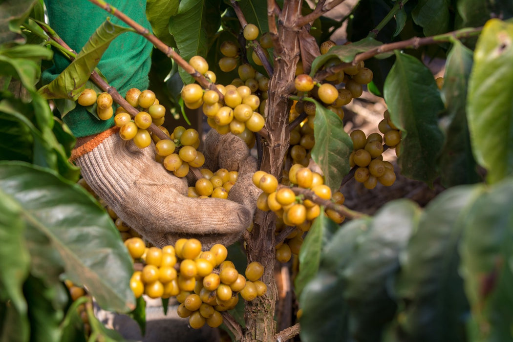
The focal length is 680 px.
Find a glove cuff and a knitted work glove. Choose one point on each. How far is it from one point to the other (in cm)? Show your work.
Glove cuff: at (92, 143), depth: about 71.2 cm
Knitted work glove: at (167, 190), depth: about 72.4 cm
Difference in the image plane: about 9.3 cm
Depth difference = 72.4 - 71.2 = 1.2 cm
Total distance = sqrt(difference in the image plane^2 + depth difference^2) = sqrt(9.3^2 + 1.2^2) = 9.4 cm
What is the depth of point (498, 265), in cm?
46.9
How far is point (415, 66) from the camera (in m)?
0.629
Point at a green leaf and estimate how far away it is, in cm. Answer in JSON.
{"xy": [457, 121], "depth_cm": 58.0}
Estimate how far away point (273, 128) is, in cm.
70.4
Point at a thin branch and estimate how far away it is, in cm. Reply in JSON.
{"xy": [400, 46], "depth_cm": 60.5}
